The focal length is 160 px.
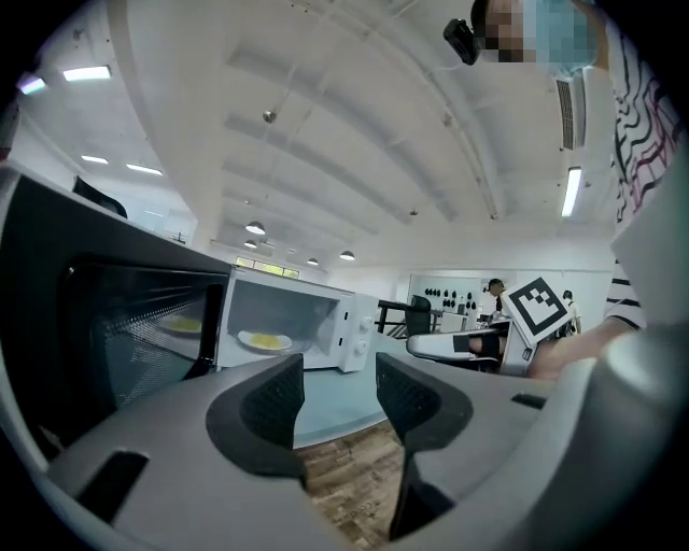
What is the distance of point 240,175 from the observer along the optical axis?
10.724ft

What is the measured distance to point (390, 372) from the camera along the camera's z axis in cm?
9.2

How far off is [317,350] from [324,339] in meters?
0.043

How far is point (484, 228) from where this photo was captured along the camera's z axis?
391.9cm

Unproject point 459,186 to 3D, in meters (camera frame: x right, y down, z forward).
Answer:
(2.606, -1.998, 2.945)

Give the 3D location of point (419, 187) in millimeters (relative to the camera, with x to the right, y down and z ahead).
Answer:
(1723, -1991, 3244)

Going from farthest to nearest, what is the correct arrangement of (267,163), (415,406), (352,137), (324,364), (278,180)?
(278,180) > (267,163) > (352,137) > (324,364) > (415,406)

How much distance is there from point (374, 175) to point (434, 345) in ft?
13.028

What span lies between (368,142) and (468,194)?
2602mm

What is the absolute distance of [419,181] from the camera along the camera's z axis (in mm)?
3133

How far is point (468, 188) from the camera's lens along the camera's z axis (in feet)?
9.432

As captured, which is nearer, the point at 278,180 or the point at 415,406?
the point at 415,406

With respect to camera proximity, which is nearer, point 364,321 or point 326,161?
point 364,321

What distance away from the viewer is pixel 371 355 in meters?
0.686

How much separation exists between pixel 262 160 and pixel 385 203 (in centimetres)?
330.8

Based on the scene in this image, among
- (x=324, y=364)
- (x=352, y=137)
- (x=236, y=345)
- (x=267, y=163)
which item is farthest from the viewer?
(x=267, y=163)

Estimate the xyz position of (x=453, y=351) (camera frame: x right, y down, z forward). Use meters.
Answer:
(0.124, 0.086, 0.153)

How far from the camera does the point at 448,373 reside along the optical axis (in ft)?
0.216

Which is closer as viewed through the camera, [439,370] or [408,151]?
[439,370]

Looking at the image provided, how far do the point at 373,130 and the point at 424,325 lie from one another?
10.404 ft

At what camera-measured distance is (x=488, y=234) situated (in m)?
3.862

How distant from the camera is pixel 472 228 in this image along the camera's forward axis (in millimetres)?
4212

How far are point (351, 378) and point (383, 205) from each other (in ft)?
14.997
